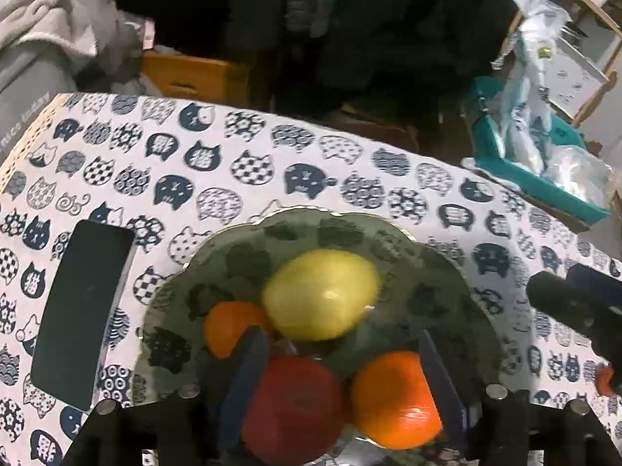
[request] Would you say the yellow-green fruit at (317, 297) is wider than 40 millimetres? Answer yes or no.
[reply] yes
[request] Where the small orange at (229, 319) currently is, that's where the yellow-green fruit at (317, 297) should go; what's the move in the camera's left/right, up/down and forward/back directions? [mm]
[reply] left by 54 millimetres, then down by 15 millimetres, then back by 3 millimetres
